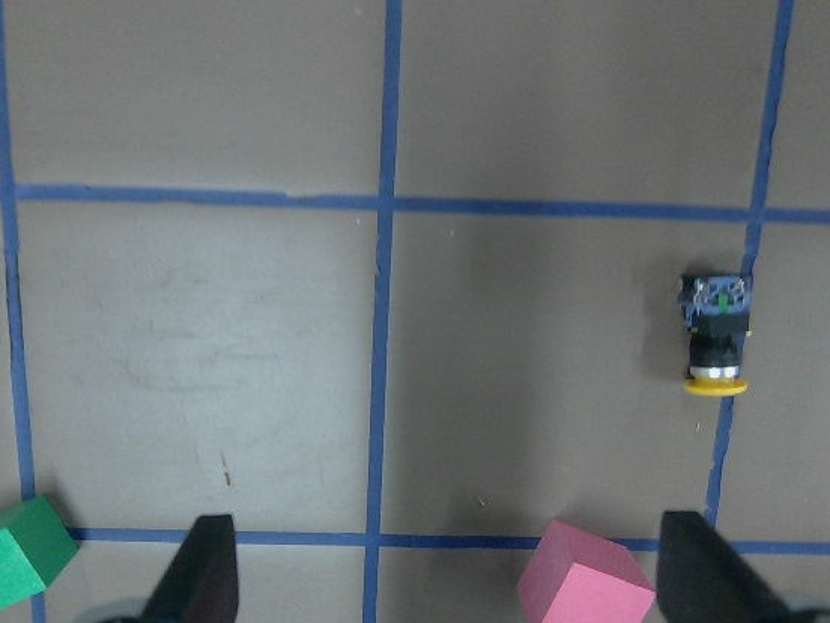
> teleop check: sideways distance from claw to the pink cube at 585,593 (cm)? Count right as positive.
10.2
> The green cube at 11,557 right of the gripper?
no
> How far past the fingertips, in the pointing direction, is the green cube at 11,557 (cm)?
24.9
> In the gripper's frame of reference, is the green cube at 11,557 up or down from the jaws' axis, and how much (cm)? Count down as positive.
14.1
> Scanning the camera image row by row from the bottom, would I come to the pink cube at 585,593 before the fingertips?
yes
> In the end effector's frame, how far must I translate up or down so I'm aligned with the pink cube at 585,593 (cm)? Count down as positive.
16.5
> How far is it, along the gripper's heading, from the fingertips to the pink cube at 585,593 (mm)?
257
